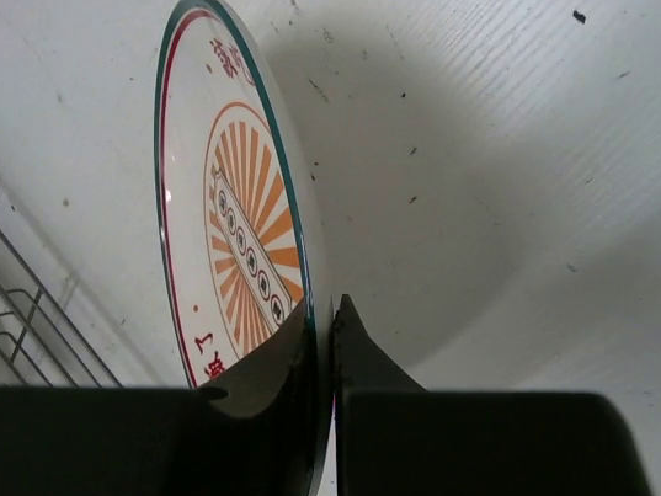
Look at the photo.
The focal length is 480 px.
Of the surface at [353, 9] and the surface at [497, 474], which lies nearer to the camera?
The surface at [497, 474] is closer to the camera.
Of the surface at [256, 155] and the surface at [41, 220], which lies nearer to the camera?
The surface at [256, 155] is closer to the camera.
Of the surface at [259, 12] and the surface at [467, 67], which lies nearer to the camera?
The surface at [467, 67] is closer to the camera.
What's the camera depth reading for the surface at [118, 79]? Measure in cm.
The surface at [118, 79] sits about 29.5 centimetres away.
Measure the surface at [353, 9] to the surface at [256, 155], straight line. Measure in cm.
About 8.6 centimetres, straight-line.
